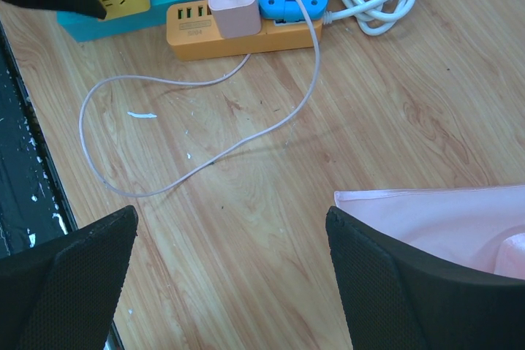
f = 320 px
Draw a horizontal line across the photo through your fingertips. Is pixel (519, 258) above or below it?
Below.

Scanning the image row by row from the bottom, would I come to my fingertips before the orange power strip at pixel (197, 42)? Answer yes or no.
Yes.

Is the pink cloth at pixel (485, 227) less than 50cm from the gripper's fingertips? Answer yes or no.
Yes.

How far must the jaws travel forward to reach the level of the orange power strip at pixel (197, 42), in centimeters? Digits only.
22.6

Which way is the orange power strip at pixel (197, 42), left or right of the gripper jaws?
left

